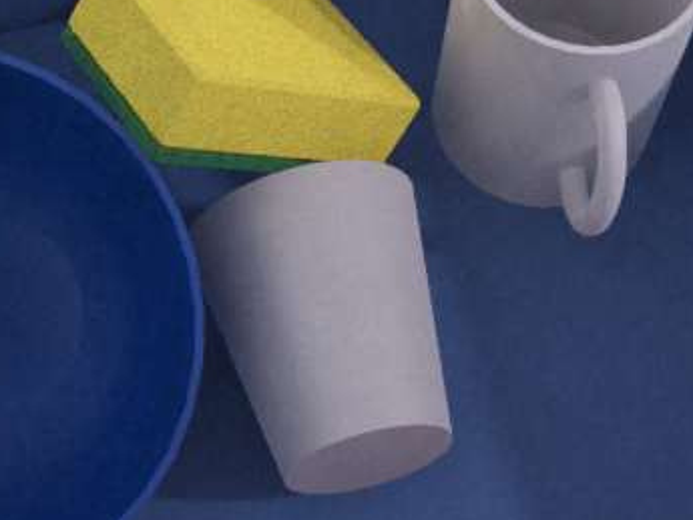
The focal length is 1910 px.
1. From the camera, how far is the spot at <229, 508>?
Around 69.8 cm
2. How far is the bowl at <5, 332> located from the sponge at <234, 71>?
Around 14.8 cm
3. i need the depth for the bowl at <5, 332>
Around 69.8 cm
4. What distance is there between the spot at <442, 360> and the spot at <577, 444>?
Around 5.9 cm
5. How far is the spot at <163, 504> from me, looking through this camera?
Around 69.7 cm
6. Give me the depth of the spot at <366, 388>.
Around 64.1 cm
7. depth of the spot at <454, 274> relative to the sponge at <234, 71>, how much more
Around 12.4 cm
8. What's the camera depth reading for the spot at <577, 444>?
Around 71.7 cm
